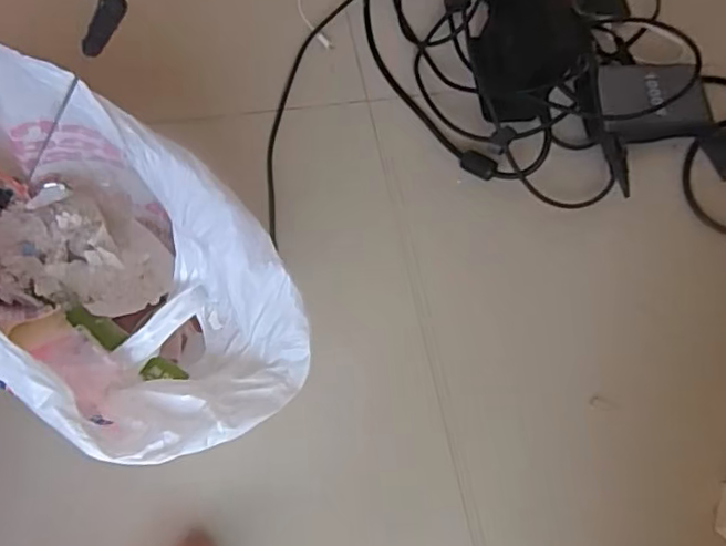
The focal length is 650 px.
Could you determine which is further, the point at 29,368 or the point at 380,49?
the point at 380,49

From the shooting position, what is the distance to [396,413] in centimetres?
64.8

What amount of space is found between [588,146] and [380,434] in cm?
37.2

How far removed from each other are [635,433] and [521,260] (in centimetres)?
18.6

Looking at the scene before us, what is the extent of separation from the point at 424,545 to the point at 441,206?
0.32 m

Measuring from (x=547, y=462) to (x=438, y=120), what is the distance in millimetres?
351

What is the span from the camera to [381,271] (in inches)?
26.83

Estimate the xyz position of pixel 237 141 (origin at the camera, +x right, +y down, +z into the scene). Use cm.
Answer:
(-13.3, -13.9, 67.0)

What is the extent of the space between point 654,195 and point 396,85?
11.39 inches

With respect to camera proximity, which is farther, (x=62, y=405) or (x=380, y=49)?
(x=380, y=49)

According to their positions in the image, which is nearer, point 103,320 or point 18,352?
point 18,352

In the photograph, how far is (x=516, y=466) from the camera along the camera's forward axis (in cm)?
62.1

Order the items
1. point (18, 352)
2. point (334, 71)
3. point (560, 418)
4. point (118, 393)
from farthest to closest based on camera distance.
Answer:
1. point (334, 71)
2. point (560, 418)
3. point (118, 393)
4. point (18, 352)

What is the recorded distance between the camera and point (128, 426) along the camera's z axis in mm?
363

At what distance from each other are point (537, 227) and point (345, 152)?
0.21m

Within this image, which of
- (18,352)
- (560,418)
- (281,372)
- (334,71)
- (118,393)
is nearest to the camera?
(18,352)

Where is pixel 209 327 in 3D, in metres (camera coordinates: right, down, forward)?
(-0.107, 0.038, 0.441)

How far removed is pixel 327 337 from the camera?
67.0cm

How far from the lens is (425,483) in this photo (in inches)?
24.43

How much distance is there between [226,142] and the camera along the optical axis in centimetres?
66.9

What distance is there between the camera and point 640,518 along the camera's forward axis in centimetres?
60.8

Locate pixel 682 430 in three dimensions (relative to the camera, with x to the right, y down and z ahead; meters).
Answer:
(0.288, 0.143, 0.644)

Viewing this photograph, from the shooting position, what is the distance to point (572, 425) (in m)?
0.64
